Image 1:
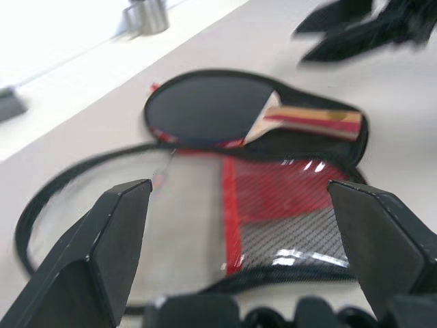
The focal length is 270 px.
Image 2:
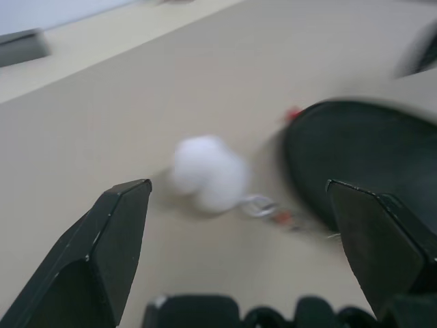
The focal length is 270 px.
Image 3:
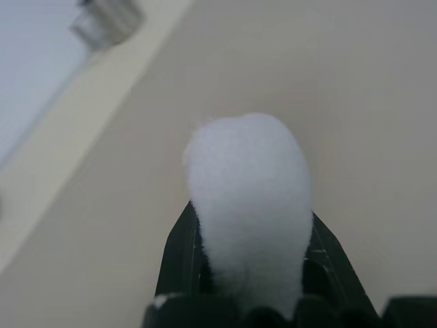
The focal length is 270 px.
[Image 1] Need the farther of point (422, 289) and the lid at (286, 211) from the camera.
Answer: It's the lid at (286, 211).
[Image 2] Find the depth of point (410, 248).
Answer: It's 6.1 cm away.
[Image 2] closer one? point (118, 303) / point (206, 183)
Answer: Point (118, 303), by the look of it.
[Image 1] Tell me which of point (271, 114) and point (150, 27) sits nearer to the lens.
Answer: Point (271, 114) is closer.
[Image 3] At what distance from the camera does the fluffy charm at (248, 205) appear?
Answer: Depth: 6.3 cm.
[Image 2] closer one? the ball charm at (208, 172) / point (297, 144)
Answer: That's the ball charm at (208, 172).
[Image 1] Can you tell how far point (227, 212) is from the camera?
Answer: Estimated at 23.1 cm.
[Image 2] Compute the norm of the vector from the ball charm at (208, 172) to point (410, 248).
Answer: Just about 13.5 cm.
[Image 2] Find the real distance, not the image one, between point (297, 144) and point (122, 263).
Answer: Best guess: 19.2 cm.
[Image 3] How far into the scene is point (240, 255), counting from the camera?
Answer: Maybe 6.3 cm.
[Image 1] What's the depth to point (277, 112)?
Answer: The camera is 31.8 cm from point (277, 112).
